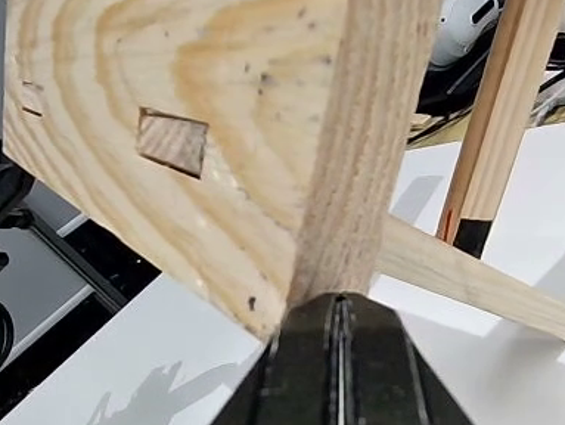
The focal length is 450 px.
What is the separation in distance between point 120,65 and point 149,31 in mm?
19

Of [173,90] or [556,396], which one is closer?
[173,90]

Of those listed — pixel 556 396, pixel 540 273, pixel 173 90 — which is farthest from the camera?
pixel 540 273

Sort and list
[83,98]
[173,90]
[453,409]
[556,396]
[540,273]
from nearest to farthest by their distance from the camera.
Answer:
[453,409] → [173,90] → [83,98] → [556,396] → [540,273]

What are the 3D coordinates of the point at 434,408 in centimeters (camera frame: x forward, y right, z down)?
(6.1, 2.2, 2.9)

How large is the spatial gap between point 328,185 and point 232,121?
0.099ft

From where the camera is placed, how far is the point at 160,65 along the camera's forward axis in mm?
137

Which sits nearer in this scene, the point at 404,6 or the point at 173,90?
the point at 404,6

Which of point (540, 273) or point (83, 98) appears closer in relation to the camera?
point (83, 98)

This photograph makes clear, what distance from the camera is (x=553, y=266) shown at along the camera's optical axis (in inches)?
11.45

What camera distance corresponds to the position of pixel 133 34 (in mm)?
147

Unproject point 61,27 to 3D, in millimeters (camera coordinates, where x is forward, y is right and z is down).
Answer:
(191, -81, -67)

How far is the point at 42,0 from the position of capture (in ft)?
0.671

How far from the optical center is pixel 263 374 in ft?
0.228

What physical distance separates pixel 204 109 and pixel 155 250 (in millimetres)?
48

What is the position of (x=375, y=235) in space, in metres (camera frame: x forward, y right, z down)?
(0.110, 0.023, 0.006)

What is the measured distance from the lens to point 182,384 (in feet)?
1.467

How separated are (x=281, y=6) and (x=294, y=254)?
0.053 metres

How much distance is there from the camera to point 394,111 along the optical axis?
0.346 feet

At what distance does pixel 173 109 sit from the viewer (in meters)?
0.132

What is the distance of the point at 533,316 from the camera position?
207 mm

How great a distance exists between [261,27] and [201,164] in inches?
1.43
